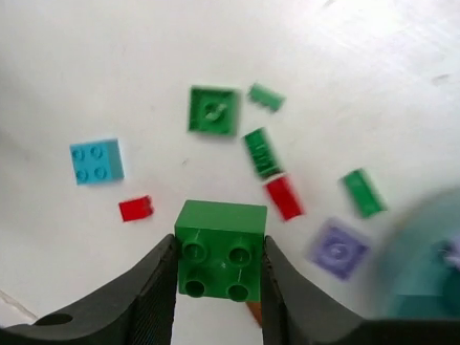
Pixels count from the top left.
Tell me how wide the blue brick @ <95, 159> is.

3.5 centimetres

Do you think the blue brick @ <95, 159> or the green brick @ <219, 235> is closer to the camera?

the green brick

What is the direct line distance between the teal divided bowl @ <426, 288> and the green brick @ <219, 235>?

18.4 centimetres

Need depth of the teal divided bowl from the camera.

26.5 centimetres

